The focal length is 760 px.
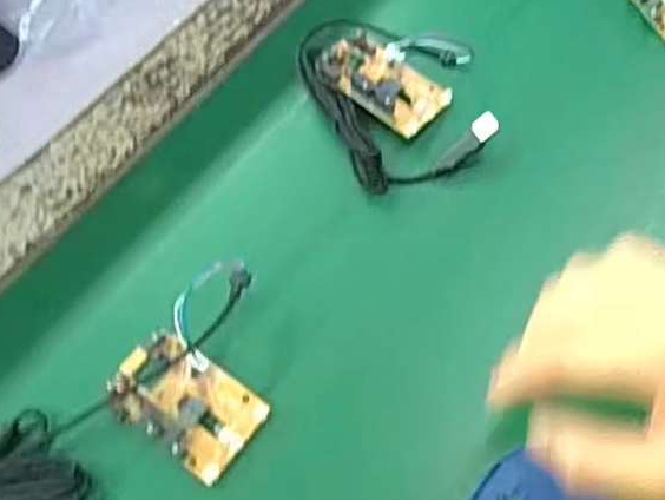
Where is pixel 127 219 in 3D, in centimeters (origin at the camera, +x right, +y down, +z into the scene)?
(-11.4, -1.9, 47.0)

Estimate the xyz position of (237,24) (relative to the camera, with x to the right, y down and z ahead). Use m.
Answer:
(-0.061, -0.152, 0.518)

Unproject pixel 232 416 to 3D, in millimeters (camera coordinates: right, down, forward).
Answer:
(-47, 83, 409)

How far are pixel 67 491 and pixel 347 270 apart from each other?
171 millimetres

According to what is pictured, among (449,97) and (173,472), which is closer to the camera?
(173,472)

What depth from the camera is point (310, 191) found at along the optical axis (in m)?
0.453

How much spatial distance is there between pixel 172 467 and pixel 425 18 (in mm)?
302

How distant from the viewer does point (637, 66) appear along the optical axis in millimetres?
454

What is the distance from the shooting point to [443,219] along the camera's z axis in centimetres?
44.6

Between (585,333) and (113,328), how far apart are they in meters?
0.268

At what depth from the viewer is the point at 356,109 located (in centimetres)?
45.7

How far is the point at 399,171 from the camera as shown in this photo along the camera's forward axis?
45.0cm

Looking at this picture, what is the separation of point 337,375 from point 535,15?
263 millimetres

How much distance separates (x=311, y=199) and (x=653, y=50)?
24.0cm

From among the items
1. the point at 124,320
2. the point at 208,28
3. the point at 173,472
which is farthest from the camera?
the point at 208,28

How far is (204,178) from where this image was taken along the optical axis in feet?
1.549

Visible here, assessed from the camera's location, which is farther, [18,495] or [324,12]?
[324,12]

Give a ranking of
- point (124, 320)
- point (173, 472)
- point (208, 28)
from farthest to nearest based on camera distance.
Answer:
point (208, 28)
point (124, 320)
point (173, 472)

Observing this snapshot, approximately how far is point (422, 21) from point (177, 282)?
22.2cm

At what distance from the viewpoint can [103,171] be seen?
0.487 metres

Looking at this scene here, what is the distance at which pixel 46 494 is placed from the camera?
41.1 centimetres

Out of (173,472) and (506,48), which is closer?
(173,472)

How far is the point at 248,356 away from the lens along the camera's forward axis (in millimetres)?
425
